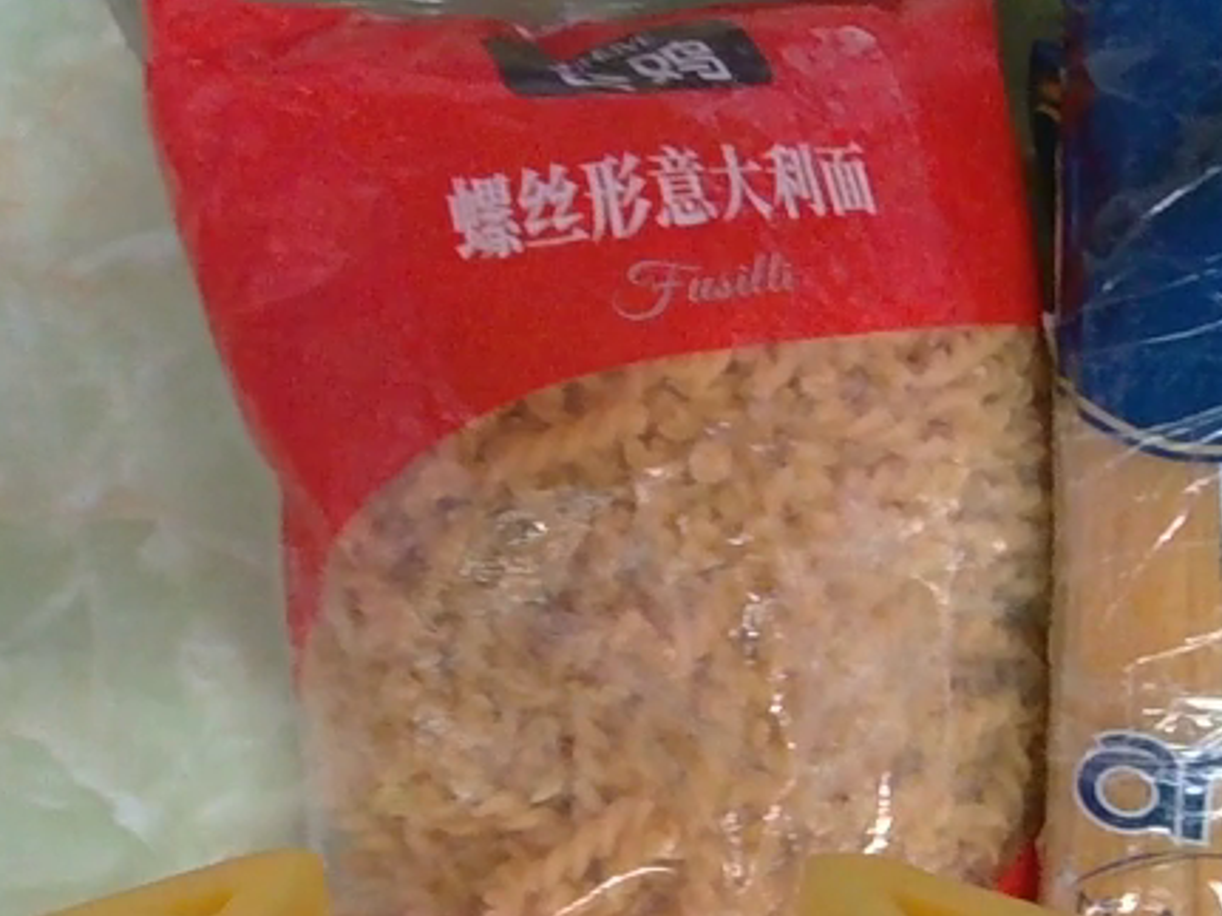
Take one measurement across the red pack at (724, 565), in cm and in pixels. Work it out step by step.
Actual size ~ 13.6 cm
Edges: (287, 574), (1044, 559)
Size in pixels = sqrt((1044 - 287)**2 + (574 - 559)**2) = 757 px
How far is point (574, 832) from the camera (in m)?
0.18
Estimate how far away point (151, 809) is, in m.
0.22
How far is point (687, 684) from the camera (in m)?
0.18
